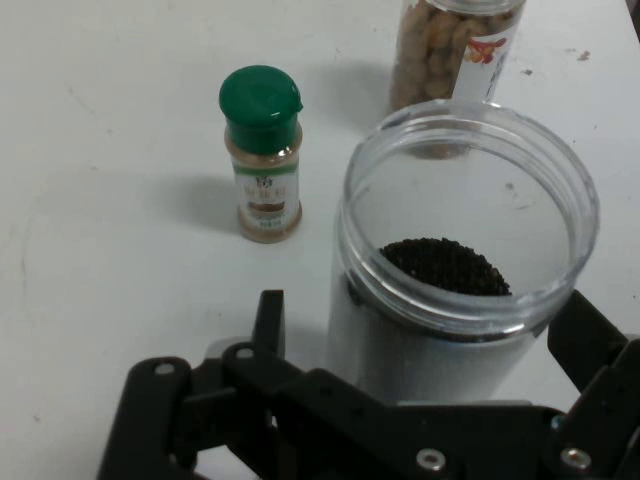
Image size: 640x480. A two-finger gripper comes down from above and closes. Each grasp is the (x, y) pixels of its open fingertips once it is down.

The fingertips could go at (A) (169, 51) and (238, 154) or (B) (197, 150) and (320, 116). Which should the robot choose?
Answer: B

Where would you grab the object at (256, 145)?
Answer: [[201, 142], [324, 131]]

